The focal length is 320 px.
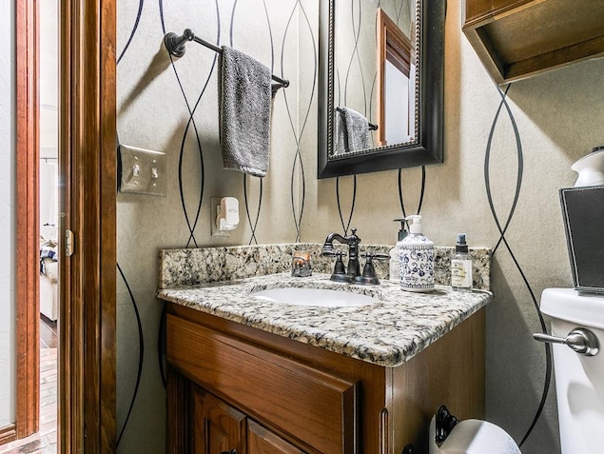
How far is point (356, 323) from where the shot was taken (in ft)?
1.79

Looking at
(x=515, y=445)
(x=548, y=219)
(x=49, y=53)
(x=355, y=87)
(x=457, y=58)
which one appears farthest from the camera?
(x=49, y=53)

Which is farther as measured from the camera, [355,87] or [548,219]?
[355,87]

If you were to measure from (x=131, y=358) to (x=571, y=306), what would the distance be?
0.99m

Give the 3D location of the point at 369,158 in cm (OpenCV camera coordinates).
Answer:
(22, -23, 107)

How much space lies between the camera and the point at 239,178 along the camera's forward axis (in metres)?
1.08

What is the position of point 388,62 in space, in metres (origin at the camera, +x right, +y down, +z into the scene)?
(0.28, -0.52, 1.03)

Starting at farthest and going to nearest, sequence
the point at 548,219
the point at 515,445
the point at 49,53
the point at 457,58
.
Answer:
the point at 49,53, the point at 457,58, the point at 548,219, the point at 515,445

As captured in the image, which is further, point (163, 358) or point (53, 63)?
point (53, 63)

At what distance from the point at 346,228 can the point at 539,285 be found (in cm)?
57

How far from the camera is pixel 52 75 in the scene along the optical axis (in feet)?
7.87

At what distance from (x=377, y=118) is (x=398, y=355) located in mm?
841

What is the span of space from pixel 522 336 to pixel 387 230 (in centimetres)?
44

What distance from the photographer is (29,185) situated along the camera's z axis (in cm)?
135

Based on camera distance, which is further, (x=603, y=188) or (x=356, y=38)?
(x=356, y=38)

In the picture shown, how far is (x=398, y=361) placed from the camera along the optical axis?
417 millimetres

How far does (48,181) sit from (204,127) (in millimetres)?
5925

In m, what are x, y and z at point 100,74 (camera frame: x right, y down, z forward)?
(-0.48, -0.36, 0.77)

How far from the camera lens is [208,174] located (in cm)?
100

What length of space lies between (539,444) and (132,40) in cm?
142

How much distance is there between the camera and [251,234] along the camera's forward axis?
3.69 feet

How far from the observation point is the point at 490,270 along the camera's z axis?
32.8 inches

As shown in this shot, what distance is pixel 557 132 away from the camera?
77 centimetres
